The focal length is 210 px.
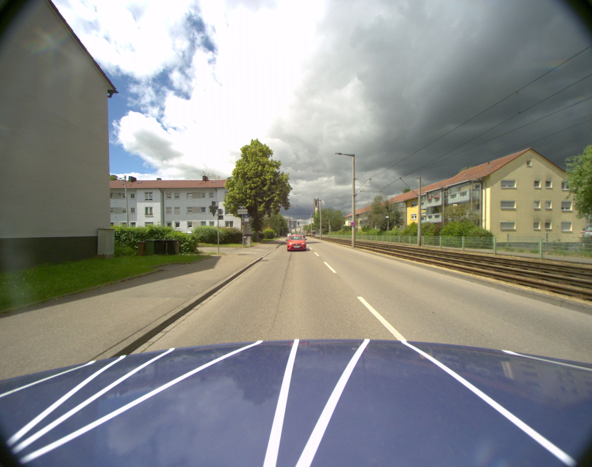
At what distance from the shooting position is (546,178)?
1029 inches

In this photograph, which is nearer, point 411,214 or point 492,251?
point 492,251

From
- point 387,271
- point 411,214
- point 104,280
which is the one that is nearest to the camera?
point 104,280

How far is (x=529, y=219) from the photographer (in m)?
26.1

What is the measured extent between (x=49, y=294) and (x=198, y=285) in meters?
3.25

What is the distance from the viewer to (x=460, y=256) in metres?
14.4

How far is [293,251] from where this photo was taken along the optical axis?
19.0 m

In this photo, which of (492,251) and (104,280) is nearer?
(104,280)

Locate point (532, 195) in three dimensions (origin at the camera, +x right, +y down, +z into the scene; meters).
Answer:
(29.45, -5.01, 26.07)

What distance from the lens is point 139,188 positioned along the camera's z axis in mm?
35893

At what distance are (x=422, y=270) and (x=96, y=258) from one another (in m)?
15.2

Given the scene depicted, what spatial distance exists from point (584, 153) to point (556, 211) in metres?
21.4

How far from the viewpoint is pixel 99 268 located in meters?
8.72

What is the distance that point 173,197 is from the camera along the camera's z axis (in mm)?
37720

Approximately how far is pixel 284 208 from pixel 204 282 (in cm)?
2864

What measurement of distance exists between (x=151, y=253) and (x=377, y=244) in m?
26.5

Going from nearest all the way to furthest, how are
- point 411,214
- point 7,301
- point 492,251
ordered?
point 7,301 → point 492,251 → point 411,214

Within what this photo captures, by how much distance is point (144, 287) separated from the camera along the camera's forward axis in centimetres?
605

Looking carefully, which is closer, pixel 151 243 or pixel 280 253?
pixel 151 243

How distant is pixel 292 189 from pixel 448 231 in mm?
21343

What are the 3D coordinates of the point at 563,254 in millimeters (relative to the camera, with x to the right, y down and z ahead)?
(15347, 1098, 11993)

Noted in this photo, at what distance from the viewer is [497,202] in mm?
25796

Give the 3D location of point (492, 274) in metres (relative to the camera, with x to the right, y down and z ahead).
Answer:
(7.85, 1.58, 8.38)
